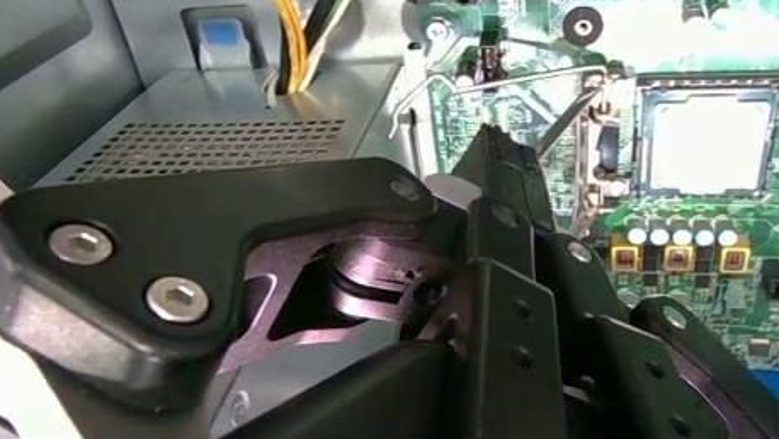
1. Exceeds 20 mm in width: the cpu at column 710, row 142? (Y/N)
Y
